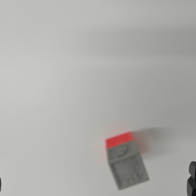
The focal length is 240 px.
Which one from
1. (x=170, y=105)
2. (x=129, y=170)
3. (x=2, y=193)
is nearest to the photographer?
(x=129, y=170)

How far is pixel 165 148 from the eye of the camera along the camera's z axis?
0.49 meters

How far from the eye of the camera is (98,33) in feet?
1.46

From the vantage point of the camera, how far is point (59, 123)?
1.570ft

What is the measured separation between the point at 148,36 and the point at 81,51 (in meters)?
0.13

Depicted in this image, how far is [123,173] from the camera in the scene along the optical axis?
0.39m

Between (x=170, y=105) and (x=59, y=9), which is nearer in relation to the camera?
(x=59, y=9)

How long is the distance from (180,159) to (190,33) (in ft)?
0.82

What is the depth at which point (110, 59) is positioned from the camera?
0.45 m

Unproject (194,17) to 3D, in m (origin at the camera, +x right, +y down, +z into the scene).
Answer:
(0.175, -0.147, 0.440)

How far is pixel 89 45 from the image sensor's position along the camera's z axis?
44.9cm

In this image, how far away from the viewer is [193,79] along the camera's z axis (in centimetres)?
46.1

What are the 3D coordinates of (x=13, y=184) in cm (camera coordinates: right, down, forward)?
(-17.8, 18.5, 50.5)

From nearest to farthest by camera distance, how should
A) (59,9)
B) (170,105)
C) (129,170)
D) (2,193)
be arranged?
(129,170), (59,9), (170,105), (2,193)

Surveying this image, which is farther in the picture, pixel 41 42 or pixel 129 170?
pixel 41 42

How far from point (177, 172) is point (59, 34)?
14.52 inches

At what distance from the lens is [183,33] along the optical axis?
44.5 centimetres

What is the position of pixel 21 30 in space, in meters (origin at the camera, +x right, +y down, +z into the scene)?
(-0.140, -0.125, 0.445)

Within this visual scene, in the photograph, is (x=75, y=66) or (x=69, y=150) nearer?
(x=75, y=66)

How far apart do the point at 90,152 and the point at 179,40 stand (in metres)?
0.28

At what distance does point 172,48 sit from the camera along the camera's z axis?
17.73 inches

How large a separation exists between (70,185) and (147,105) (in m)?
0.24

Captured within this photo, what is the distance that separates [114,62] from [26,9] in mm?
186
